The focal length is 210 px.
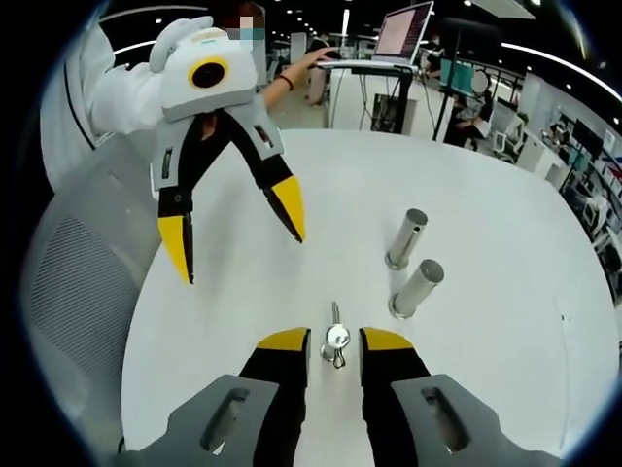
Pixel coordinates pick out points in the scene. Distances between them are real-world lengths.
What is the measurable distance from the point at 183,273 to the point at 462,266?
0.27 m

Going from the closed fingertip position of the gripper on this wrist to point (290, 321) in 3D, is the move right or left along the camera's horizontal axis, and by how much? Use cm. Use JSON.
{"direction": "left", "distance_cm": 3.2}

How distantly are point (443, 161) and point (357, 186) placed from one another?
0.785ft

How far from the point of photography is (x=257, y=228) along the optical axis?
232mm

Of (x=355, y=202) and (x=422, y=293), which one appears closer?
(x=422, y=293)

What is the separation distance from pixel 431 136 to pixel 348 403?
2216 mm

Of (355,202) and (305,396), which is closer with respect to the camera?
(305,396)

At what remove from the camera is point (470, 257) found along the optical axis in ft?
0.68

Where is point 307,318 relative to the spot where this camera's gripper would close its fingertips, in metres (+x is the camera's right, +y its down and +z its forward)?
(-0.018, 0.007, 0.041)

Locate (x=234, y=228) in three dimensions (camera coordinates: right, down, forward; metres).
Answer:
(-0.107, -0.012, 0.232)

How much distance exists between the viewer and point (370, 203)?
10.35 inches

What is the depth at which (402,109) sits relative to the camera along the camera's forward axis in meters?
0.63

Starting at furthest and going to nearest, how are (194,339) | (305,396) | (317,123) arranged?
1. (317,123)
2. (194,339)
3. (305,396)

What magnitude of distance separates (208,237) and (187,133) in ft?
0.44

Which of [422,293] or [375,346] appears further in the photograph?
[422,293]

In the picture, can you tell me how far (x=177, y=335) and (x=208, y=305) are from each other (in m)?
0.05

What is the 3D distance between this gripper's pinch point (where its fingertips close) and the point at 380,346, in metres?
0.05

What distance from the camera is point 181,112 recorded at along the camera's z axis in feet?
0.34

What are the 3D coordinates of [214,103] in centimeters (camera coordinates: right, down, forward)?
(-8.2, -10.1, 11.5)

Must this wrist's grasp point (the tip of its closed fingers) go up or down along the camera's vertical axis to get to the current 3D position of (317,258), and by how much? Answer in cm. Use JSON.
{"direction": "up", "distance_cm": 4.2}

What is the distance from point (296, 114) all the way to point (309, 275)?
334.5 cm

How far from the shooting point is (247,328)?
157 millimetres

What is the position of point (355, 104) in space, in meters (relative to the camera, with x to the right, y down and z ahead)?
(0.277, -1.165, 1.518)

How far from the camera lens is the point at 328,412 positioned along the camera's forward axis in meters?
0.11

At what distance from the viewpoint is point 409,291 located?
0.14m

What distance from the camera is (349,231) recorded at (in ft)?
0.76

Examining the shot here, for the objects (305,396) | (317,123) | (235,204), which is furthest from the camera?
(317,123)
